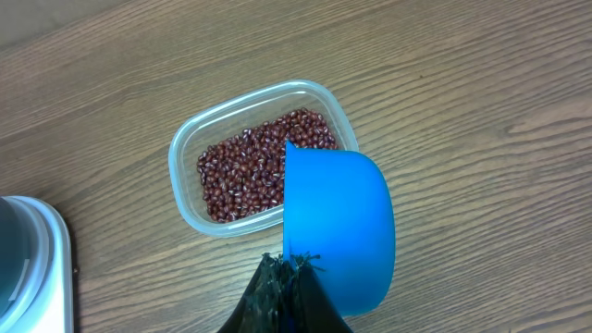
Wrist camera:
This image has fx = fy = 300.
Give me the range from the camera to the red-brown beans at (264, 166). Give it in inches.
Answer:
Roughly 10.8 in.
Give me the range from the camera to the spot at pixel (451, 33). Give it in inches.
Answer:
Roughly 13.8 in.
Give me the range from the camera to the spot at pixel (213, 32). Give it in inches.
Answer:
Roughly 15.5 in.
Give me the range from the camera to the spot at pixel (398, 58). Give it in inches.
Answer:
Roughly 13.7 in.
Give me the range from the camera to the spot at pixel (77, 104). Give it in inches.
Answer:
Roughly 15.2 in.
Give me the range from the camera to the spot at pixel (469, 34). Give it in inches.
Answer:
Roughly 13.6 in.
